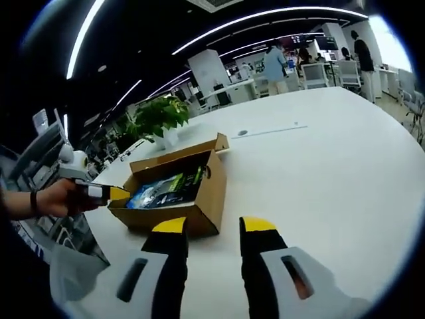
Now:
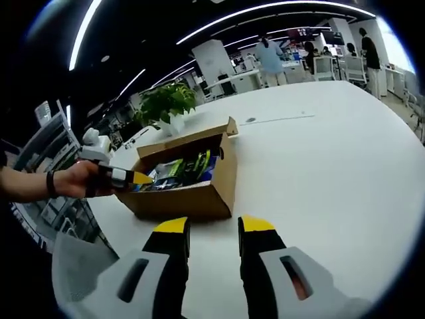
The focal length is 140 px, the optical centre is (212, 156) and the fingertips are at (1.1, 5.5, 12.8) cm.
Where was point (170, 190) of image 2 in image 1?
[158, 208]
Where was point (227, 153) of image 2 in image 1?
[214, 171]
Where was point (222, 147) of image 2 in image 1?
[208, 165]
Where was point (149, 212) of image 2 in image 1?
[141, 227]
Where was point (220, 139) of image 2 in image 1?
[208, 156]
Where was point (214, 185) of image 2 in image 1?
[198, 205]
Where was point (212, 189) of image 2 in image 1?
[197, 209]
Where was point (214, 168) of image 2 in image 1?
[199, 188]
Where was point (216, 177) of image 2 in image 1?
[201, 197]
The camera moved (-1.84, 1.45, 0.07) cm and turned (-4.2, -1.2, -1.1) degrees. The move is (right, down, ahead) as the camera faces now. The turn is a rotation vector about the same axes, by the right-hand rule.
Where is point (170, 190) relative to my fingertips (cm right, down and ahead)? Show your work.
In image 1: (158, 208)
Lens distortion: small
With the camera's turn undone = (158, 208) rotated by (4.2, 1.2, 1.1) degrees = (162, 195)
Shift in x = 162 - 170 = -8 px, too small to triangulate
Depth by eye ≈ 21.1 cm
Right of the camera ≈ -6.8 cm
Down from the camera ≈ 5.3 cm
Offset = (right, down, depth) - fingertips = (-6.8, 5.3, 21.1) - (1.1, 5.5, 12.8) = (-7.9, -0.2, 8.3) cm
Between the fingers? no
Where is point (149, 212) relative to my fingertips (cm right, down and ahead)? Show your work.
In image 1: (141, 227)
Lens distortion: too large to triangulate
Depth by eye ≈ 29.6 cm
Right of the camera ≈ -15.5 cm
Down from the camera ≈ 13.6 cm
Offset = (right, down, depth) - fingertips = (-15.5, 13.6, 29.6) - (1.1, 5.5, 12.8) = (-16.6, 8.1, 16.8) cm
Between the fingers? no
